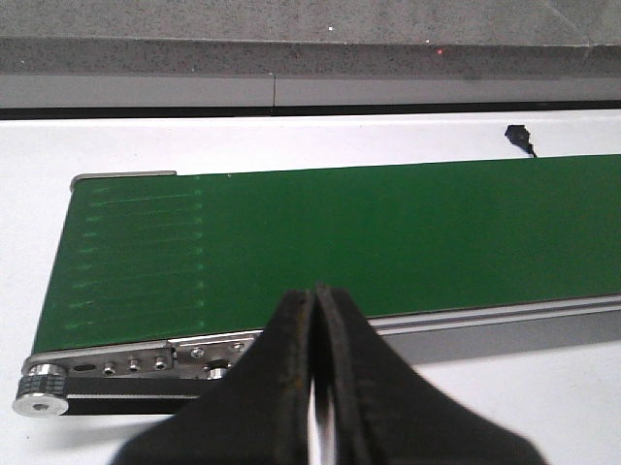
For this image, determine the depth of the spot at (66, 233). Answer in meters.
About 0.338 m from the camera.
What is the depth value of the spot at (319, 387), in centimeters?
Roughly 10.6 cm.
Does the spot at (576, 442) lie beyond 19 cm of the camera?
yes
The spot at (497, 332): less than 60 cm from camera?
yes
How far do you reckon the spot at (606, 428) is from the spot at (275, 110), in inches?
The distance is about 17.7 in.
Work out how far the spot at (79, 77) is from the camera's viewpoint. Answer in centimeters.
That's 51.2 cm.
